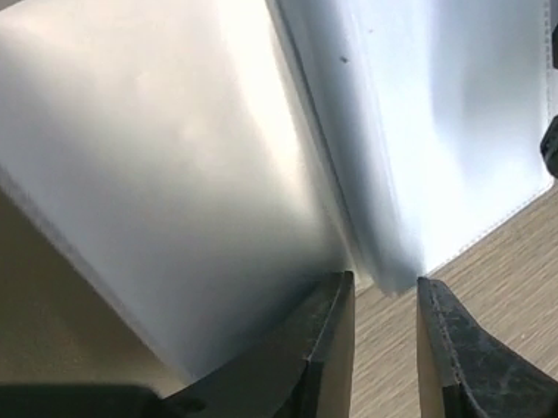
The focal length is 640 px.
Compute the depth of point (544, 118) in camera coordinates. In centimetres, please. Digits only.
15.0
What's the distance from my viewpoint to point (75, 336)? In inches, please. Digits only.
4.9
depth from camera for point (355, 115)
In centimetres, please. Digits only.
12.6
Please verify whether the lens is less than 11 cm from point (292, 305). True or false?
False
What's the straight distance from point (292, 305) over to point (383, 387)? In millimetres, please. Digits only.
56
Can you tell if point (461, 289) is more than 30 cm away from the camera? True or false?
False
